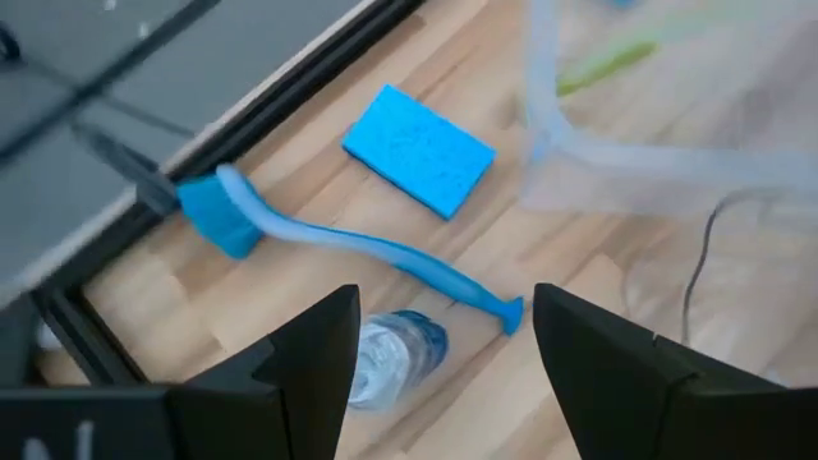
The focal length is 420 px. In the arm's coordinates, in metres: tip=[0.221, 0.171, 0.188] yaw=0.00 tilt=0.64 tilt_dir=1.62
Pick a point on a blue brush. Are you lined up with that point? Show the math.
Blue brush: pixel (231, 215)
Where the gripper would land if lowered straight down: (438, 338)
Gap right in the picture: about -0.146 m
Gap up in the picture: about 0.085 m
Picture right, in the arm's axes = (cos(yaw), sin(yaw)) = (cos(0.00), sin(0.00)) = (1.000, 0.000)
Picture up, in the arm's axes = (-sin(yaw), cos(yaw)) = (0.000, 1.000)
Move = gap right * picture right + gap up * picture up = -0.146 * (1.000, 0.000) + 0.085 * (0.000, 1.000) = (-0.146, 0.085) m
Goal = tip + move = (0.221, 0.171) + (-0.146, 0.085) = (0.075, 0.256) m
Distance to move = sqrt((-0.146)^2 + 0.085^2) = 0.169 m
Lined up (within 0.02 m)? 0.169 >= 0.02, so no
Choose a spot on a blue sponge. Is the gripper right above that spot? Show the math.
Blue sponge: pixel (418, 151)
Where the gripper would land if lowered straight down: (438, 338)
Gap right in the picture: about -0.012 m
Gap up in the picture: about 0.138 m
Picture right, in the arm's axes = (cos(yaw), sin(yaw)) = (cos(0.00), sin(0.00)) = (1.000, 0.000)
Picture up, in the arm's axes = (-sin(yaw), cos(yaw)) = (0.000, 1.000)
Move = gap right * picture right + gap up * picture up = -0.012 * (1.000, 0.000) + 0.138 * (0.000, 1.000) = (-0.012, 0.138) m
Goal = tip + move = (0.221, 0.171) + (-0.012, 0.138) = (0.209, 0.309) m
Distance to move = sqrt((-0.012)^2 + 0.138^2) = 0.139 m
Lined up (within 0.02 m)? 0.139 >= 0.02, so no
